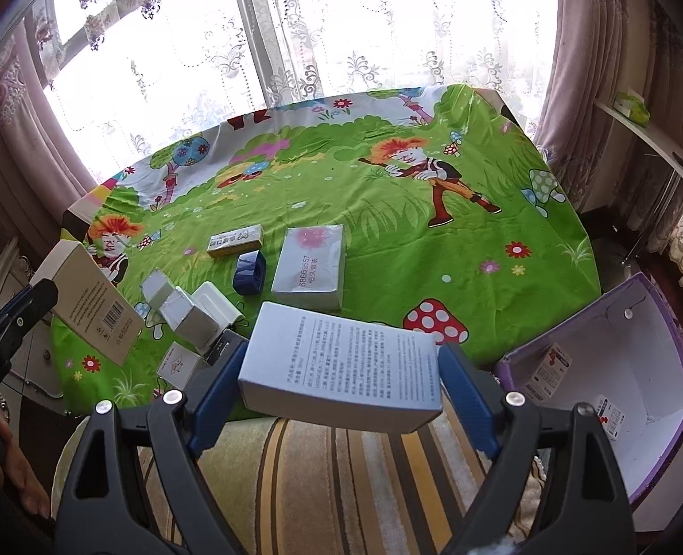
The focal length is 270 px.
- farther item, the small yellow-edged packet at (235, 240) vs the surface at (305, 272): the small yellow-edged packet at (235, 240)
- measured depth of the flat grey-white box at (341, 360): 10cm
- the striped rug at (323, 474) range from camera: 13cm
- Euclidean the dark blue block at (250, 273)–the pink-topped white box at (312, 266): 8cm
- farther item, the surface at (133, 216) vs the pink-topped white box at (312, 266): the surface at (133, 216)
